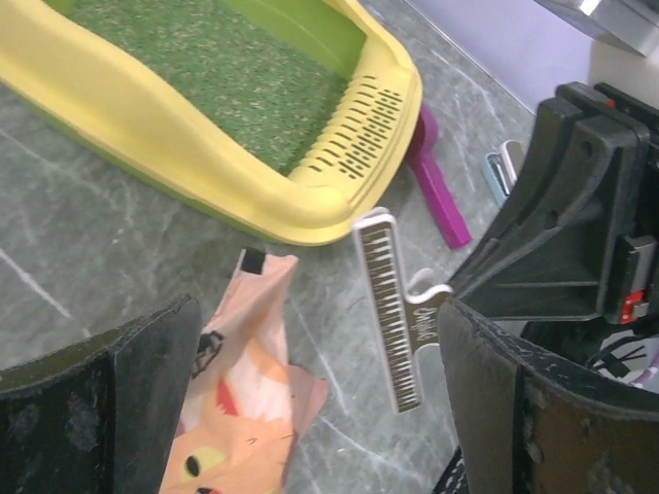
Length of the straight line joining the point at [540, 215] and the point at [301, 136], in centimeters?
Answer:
They're about 31.0 cm apart.
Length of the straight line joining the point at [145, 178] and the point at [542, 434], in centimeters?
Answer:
They're about 40.9 cm apart.
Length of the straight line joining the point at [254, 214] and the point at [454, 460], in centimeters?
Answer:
They're about 29.3 cm apart.
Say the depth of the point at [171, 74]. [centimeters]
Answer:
It's about 44.4 cm away.
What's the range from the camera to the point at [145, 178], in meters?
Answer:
The camera is 0.414 m from the point at [145, 178].
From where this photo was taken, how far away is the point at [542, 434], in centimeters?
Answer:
Close to 7.3 cm.
